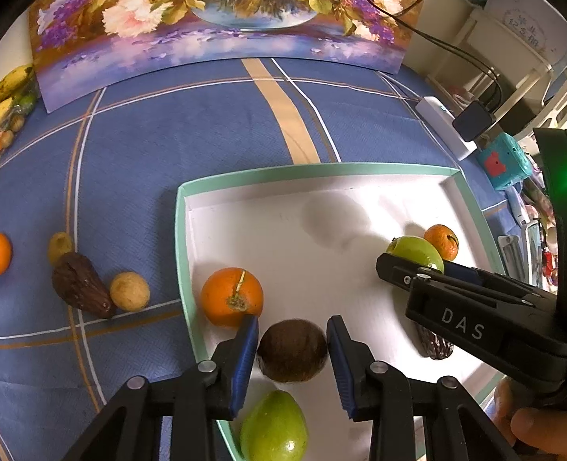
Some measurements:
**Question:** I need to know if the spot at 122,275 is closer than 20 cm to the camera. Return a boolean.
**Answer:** true

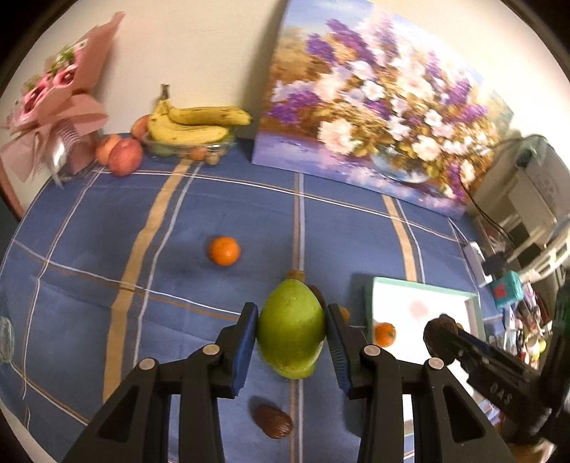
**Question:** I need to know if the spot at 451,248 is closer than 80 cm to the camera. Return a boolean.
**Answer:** true

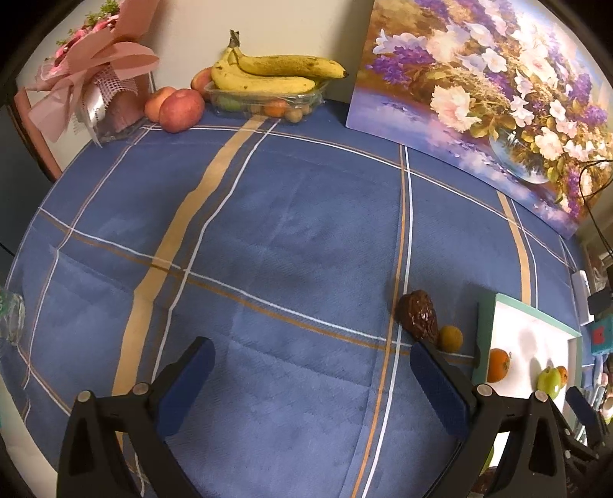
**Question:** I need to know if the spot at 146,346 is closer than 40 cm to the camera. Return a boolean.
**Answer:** true

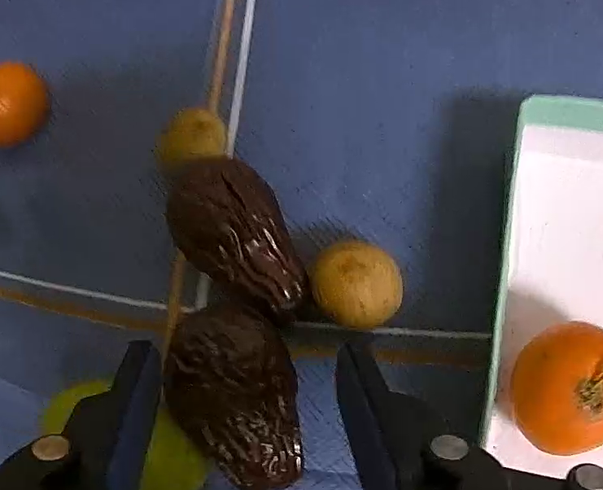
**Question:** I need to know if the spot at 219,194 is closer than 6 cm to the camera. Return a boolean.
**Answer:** false

